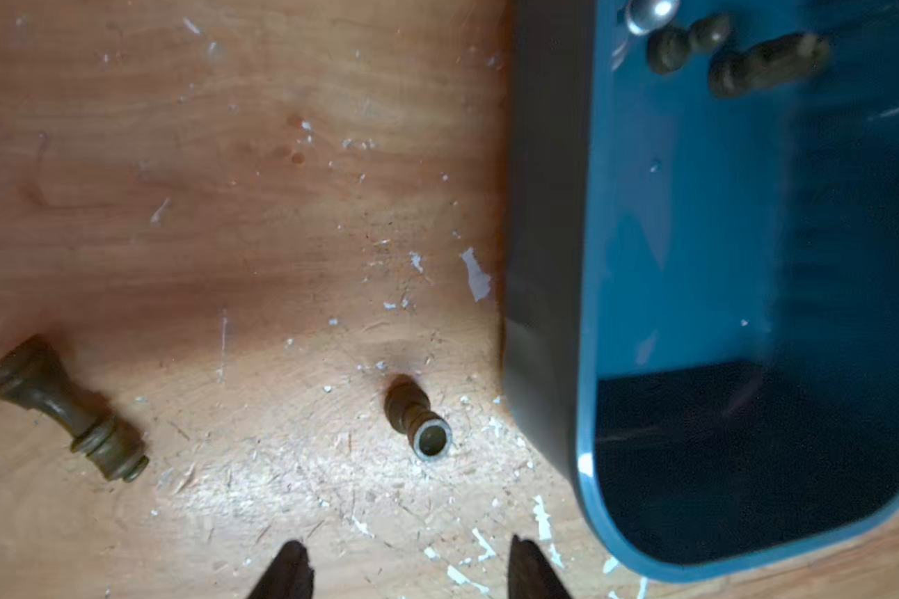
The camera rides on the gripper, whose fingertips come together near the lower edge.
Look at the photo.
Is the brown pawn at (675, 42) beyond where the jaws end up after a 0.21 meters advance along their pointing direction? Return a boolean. false
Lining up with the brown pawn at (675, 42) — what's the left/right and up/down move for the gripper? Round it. 0.10 meters right / 0.09 meters up
